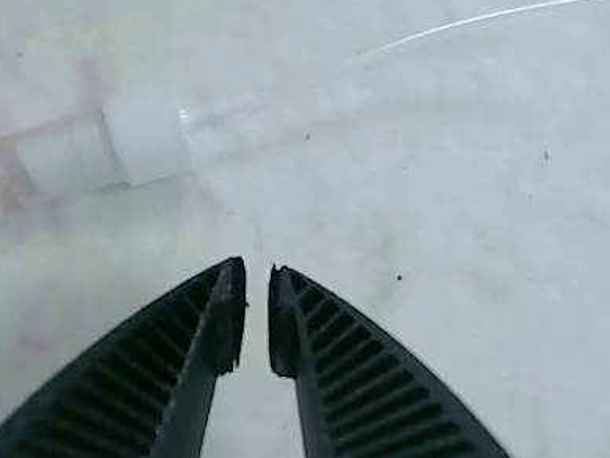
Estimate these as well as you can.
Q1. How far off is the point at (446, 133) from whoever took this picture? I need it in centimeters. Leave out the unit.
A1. 21.0

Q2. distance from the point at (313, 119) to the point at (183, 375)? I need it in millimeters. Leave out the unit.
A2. 116

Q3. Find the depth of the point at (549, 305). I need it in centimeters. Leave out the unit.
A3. 19.6

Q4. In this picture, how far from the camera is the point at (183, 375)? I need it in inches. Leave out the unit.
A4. 4.3

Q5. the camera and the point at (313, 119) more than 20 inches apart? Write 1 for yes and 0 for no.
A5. 0

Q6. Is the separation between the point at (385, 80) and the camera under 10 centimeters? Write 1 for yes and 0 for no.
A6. 0

